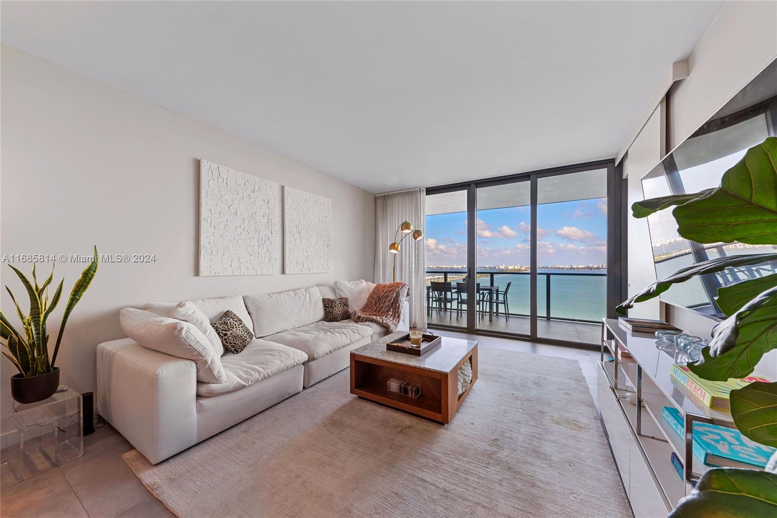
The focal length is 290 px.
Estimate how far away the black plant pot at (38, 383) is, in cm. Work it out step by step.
Edges: (10, 391), (59, 382)
Actual size ~ 28.5 cm
Apparent size = sqrt((59 - 10)**2 + (391 - 382)**2) = 50 px
Depth = focal length * actual size / apparent size = 290 * 28.5 / 50 = 165.3 cm
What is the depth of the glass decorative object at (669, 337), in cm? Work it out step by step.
Edges: (654, 335), (681, 332)
Actual size ~ 16.4 cm
Apparent size = sqrt((681 - 654)**2 + (335 - 332)**2) = 27 px
Depth = focal length * actual size / apparent size = 290 * 16.4 / 27 = 176.1 cm
